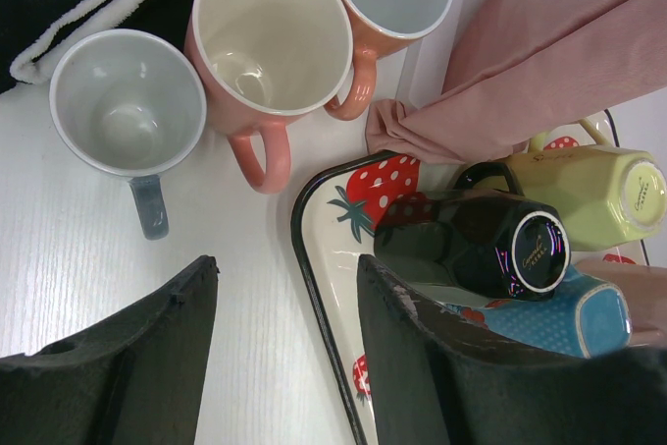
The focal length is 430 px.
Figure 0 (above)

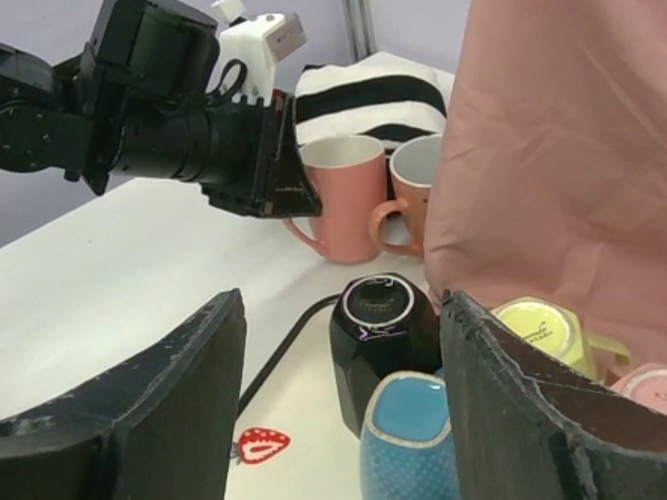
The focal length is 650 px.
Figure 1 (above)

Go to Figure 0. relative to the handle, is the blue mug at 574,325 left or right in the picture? right
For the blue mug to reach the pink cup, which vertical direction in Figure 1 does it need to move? up
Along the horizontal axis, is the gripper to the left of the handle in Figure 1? yes
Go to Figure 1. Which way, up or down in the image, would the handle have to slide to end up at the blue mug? down
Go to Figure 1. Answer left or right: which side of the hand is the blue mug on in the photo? right
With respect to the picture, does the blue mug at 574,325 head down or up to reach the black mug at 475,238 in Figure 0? up
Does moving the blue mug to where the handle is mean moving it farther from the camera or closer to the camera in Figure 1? farther
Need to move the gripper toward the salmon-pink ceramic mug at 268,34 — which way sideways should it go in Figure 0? left
